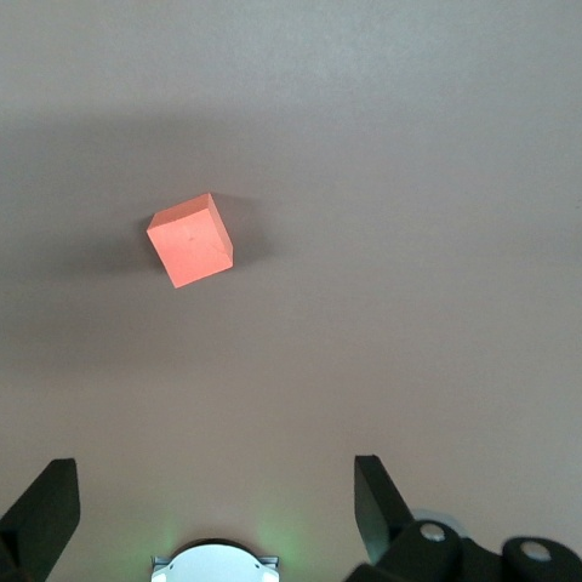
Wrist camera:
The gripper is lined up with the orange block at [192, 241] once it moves 3.7cm to the left and 7.5cm up.
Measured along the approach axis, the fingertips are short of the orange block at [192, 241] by 27.5cm.
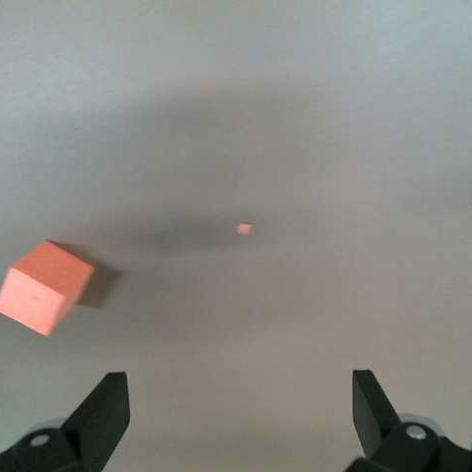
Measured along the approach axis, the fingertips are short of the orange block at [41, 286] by 22.7cm.
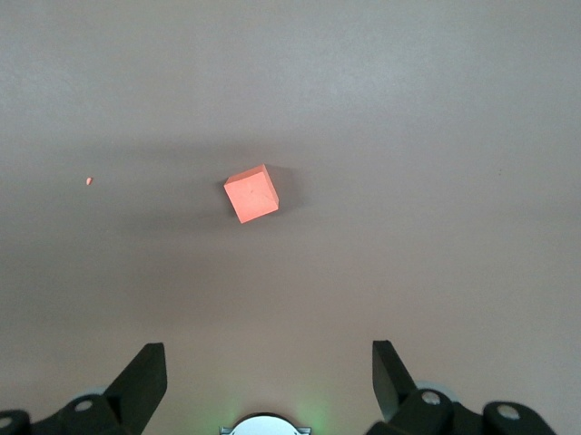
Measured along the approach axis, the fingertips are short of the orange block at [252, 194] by 35.0cm.
